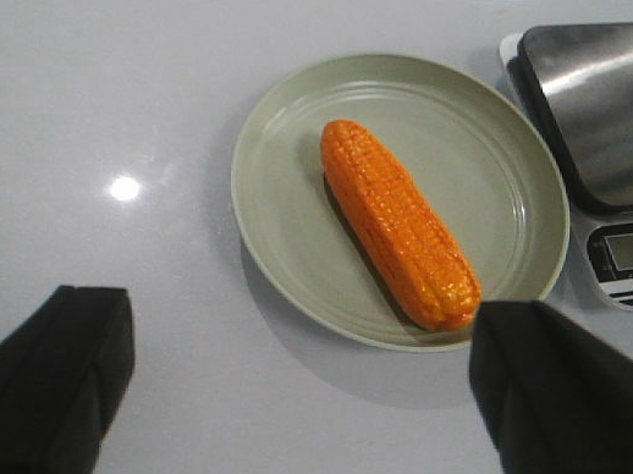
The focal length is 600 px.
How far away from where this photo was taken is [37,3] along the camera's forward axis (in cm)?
40.0

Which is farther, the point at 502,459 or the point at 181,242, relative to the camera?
the point at 181,242

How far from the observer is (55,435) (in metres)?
0.075

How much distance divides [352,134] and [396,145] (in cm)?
5.3

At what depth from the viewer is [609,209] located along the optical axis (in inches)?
13.79

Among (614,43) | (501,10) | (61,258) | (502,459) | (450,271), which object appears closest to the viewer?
(502,459)

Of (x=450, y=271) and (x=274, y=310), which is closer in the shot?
(x=450, y=271)

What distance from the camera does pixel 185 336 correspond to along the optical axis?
320 millimetres

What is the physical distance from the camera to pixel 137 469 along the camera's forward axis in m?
0.291

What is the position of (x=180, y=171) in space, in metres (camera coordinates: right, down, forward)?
(-0.082, -0.040, 0.360)

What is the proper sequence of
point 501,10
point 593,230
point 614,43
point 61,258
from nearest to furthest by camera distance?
1. point 61,258
2. point 593,230
3. point 614,43
4. point 501,10

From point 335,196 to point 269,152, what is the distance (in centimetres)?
5.0

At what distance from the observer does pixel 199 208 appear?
0.352m

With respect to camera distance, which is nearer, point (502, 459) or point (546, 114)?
point (502, 459)

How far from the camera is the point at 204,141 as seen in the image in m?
0.371

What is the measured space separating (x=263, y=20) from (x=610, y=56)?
237 millimetres

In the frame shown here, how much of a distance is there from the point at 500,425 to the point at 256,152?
0.908 feet

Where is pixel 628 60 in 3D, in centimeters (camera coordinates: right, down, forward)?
(20.8, -11.8, 39.8)

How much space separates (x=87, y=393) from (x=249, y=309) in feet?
0.808

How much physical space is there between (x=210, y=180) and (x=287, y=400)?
136 millimetres

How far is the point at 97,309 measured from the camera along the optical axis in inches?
3.90

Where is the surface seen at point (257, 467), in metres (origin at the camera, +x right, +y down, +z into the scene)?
(-0.029, 0.111, 0.299)

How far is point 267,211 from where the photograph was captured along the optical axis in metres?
0.346
